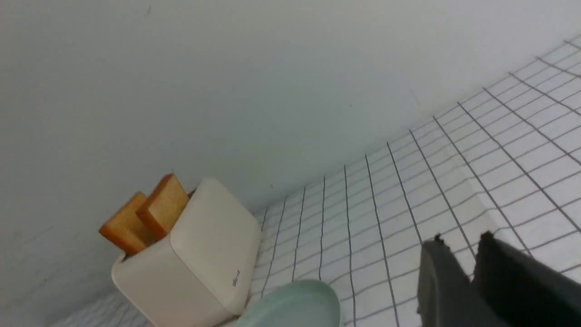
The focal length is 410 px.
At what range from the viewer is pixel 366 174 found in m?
0.726

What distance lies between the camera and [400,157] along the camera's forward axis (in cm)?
70.2

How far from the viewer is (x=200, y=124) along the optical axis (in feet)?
2.649

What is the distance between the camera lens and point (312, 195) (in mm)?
792

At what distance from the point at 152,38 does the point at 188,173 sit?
0.275 meters

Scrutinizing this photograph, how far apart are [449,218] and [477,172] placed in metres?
0.085

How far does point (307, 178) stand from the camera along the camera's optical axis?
0.847 metres

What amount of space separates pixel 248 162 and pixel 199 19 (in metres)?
0.285

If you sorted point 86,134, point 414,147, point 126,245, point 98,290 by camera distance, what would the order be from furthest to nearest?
point 98,290 → point 86,134 → point 414,147 → point 126,245

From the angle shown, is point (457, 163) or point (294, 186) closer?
point (457, 163)

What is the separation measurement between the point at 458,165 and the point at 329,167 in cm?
29.9

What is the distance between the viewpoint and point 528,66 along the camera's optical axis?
68.2 centimetres

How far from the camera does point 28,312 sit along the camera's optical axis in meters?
1.136

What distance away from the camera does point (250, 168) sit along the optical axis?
847mm

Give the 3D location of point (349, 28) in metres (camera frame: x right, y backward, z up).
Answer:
(0.084, -0.694, 0.239)

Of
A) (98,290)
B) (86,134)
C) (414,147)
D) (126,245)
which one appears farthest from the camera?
(98,290)

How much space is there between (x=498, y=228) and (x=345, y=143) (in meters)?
0.398

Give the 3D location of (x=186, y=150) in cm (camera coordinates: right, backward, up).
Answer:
(-22.9, -83.9, 4.3)

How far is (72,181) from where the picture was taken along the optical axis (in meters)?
0.902

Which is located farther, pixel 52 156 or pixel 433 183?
pixel 52 156

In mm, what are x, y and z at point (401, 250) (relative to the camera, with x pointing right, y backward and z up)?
(124, -503, -97)

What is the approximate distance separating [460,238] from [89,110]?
714mm

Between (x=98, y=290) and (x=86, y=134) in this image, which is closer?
(x=86, y=134)
